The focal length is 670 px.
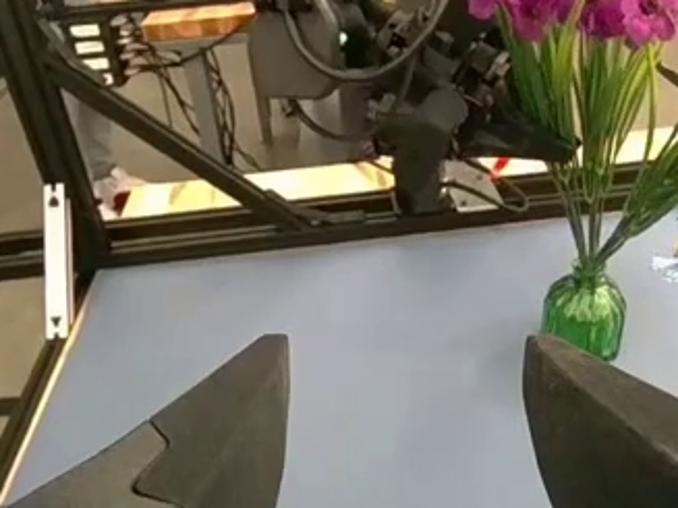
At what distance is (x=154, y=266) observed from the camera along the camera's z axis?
729mm

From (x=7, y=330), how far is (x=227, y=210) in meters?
1.632

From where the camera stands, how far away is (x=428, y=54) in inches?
17.70

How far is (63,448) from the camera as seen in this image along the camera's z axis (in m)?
0.526

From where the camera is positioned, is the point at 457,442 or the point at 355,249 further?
the point at 355,249

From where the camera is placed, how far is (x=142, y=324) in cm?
64.7

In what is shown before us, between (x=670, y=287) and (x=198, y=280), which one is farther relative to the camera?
(x=198, y=280)

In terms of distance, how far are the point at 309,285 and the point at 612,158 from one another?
33.1 centimetres

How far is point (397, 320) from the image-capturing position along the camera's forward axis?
609 mm

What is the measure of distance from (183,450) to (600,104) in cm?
39.3

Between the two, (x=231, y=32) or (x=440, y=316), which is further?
(x=231, y=32)

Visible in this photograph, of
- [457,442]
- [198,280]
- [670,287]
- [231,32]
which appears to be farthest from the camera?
[231,32]

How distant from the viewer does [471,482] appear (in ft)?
1.504

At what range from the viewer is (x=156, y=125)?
661mm

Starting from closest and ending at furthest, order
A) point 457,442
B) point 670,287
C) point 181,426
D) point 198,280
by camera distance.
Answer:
point 181,426 → point 457,442 → point 670,287 → point 198,280

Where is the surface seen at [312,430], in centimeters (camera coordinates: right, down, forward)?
(-2.0, 13.4, 51.3)

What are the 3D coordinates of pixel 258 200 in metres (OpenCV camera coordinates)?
(-0.084, -0.057, 0.709)

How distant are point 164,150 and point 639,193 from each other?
0.442 meters

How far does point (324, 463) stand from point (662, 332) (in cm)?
30.5

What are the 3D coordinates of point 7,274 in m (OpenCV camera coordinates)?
(-0.360, 0.022, 0.737)

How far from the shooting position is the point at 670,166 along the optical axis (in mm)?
400

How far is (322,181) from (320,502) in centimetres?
44.6

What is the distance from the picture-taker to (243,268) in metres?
0.706
